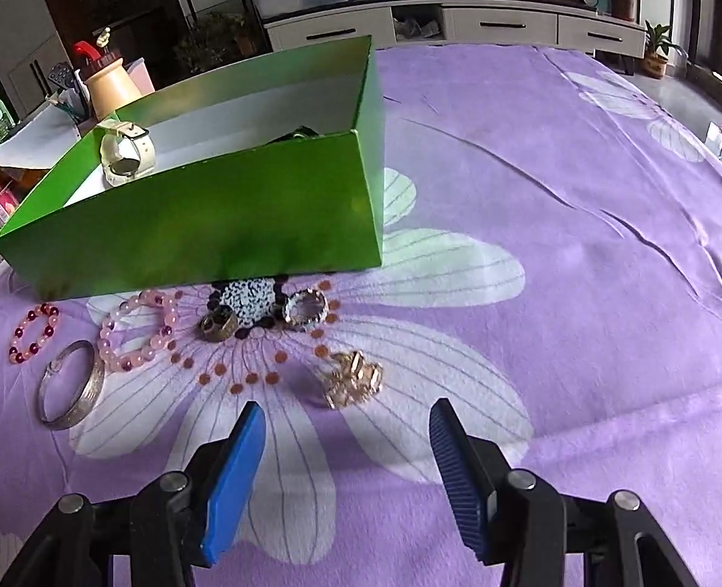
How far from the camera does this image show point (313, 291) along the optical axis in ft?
0.584

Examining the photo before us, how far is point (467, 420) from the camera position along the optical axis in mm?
130

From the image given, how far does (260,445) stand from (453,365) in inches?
3.18

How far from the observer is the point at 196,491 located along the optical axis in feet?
0.231

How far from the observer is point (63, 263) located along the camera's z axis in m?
0.187

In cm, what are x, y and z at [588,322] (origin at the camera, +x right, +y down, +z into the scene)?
(10.2, 1.2, 14.6)

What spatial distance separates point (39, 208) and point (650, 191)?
46.2cm

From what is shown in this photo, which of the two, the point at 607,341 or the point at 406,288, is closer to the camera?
the point at 607,341

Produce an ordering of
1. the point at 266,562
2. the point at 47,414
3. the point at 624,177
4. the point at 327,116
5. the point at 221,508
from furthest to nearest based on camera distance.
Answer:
the point at 327,116
the point at 624,177
the point at 47,414
the point at 266,562
the point at 221,508

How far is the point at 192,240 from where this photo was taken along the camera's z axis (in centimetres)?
17.2

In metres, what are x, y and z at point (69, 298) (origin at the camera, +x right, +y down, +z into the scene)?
(-0.216, 0.000, 0.218)

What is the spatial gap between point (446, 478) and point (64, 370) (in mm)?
227

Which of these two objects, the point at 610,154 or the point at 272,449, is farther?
the point at 610,154

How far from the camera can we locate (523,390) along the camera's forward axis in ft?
0.436

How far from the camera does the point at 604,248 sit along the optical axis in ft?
0.561

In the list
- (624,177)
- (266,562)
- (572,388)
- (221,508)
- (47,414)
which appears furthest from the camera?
(624,177)

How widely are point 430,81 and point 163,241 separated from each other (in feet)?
1.047

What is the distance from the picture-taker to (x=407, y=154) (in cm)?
25.3

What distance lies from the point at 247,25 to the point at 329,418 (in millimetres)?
2037

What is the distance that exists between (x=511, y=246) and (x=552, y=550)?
6.14 inches

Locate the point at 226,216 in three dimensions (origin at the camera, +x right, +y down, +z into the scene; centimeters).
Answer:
(-6.1, -3.5, 16.1)

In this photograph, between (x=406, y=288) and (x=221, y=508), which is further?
(x=406, y=288)

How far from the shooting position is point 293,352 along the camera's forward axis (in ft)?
0.532
